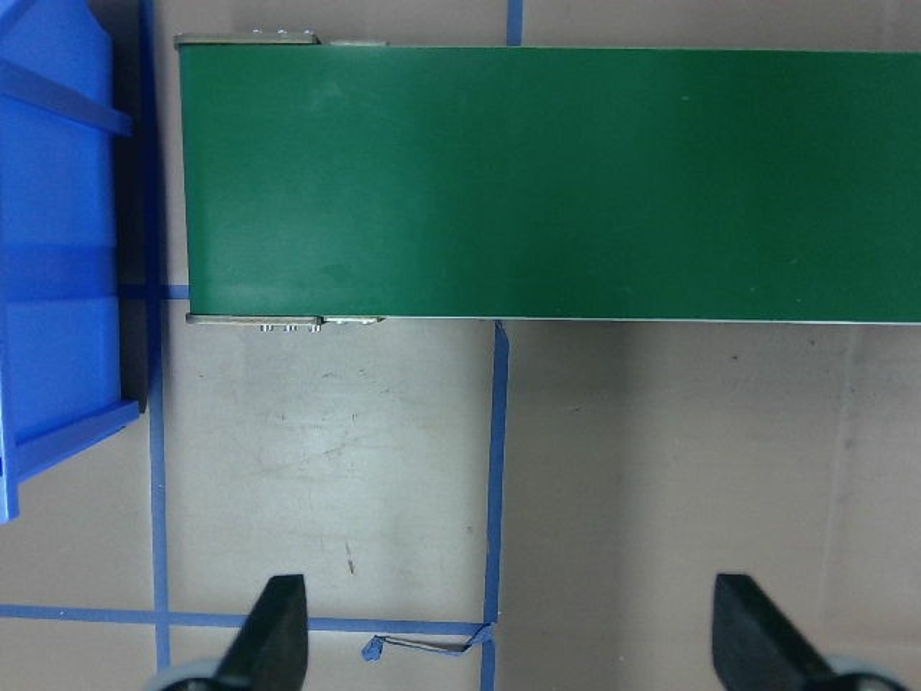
[request] Must the end effector translate rightward to align with the blue plastic bin at <62, 403>? True or false?
[reply] false
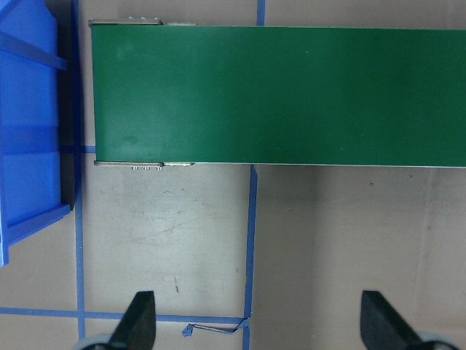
[request] Must the end effector translate rightward to align with the blue plastic bin at <31, 205>? True or false?
[reply] false
